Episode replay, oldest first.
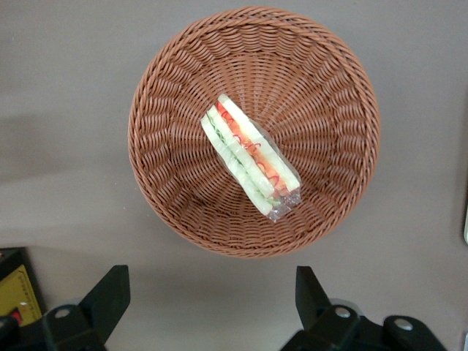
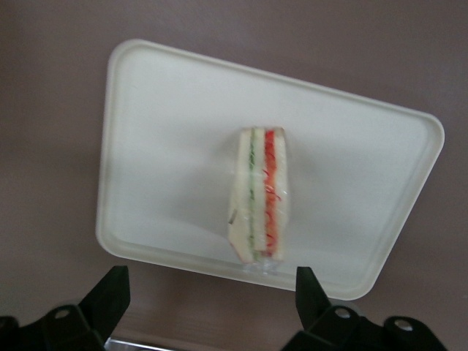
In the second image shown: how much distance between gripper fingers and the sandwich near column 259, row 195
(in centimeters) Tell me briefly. 12.7 cm, roughly.
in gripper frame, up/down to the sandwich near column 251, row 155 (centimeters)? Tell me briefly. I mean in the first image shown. I'd say 5.5 cm up.
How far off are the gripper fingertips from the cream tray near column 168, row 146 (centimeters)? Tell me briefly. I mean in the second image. Something like 20.3 cm.
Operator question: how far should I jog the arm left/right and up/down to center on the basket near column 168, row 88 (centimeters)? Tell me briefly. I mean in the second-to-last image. About 6.7 cm left and 13.0 cm up.
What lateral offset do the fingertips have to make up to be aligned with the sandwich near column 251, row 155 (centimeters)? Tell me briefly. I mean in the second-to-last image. It's 2.8 cm right.
